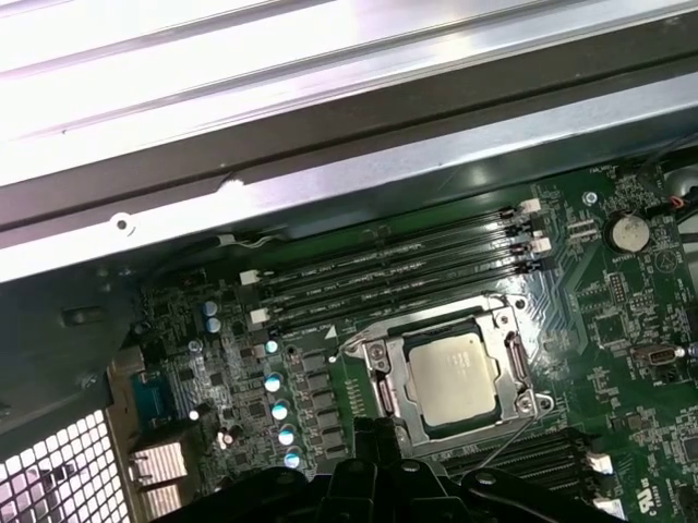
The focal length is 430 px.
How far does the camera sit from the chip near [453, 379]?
22 cm
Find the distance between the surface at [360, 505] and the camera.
9 cm
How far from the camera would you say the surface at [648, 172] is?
23 cm
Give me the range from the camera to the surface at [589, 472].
22 cm
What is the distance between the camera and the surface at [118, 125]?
25 cm
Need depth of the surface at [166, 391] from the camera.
23 cm
